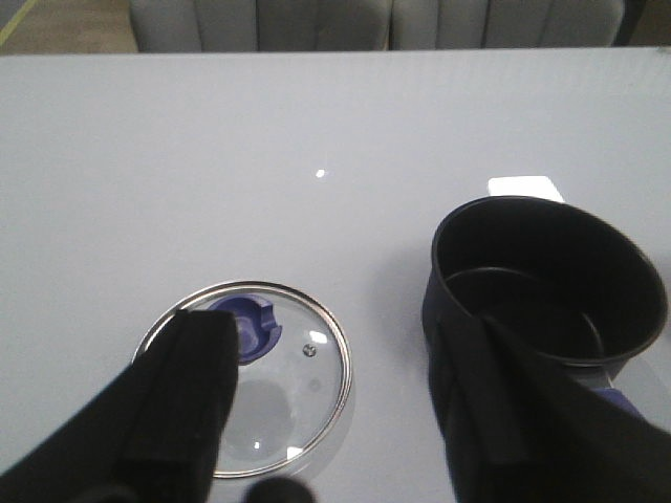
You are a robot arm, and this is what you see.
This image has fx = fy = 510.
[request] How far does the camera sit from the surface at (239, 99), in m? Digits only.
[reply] 0.737
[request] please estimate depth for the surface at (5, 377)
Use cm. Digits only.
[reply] 39.9
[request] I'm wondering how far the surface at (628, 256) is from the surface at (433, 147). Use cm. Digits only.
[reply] 31.1
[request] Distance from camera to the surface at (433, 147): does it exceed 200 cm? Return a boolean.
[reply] False
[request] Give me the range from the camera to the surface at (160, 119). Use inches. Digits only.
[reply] 27.0
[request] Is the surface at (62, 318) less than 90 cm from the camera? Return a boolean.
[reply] True
